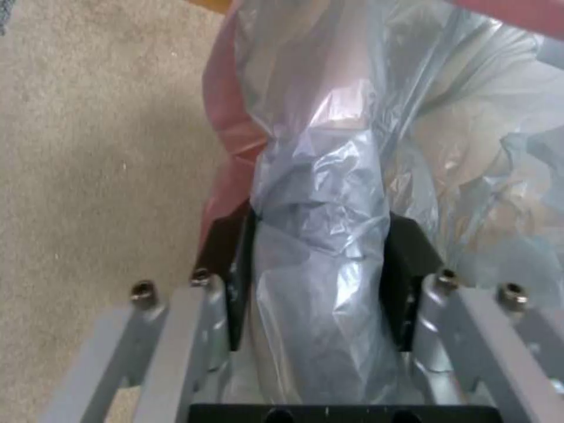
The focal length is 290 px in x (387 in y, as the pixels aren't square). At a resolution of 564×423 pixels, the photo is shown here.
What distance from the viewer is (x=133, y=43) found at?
344 millimetres

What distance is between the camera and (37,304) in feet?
0.925

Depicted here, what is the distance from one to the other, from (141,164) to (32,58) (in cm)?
14.3

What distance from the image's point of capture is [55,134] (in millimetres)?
309

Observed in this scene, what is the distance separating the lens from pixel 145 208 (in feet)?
1.051

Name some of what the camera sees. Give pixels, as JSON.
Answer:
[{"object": "bag", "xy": [329, 193]}]

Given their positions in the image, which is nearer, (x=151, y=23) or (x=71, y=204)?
(x=71, y=204)

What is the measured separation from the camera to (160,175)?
12.98 inches

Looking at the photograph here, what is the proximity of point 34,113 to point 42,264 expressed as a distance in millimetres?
122

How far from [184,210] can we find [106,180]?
8.6 centimetres

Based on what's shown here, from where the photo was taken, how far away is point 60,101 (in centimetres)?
31.5

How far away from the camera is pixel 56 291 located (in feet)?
0.944

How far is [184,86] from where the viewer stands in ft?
1.154

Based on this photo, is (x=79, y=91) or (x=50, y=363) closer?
(x=50, y=363)

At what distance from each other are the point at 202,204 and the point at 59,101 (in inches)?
6.89

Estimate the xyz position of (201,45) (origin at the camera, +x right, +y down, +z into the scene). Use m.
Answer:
(-0.104, -0.158, 0.365)

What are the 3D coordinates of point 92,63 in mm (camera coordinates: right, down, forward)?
(-218, -128, 329)
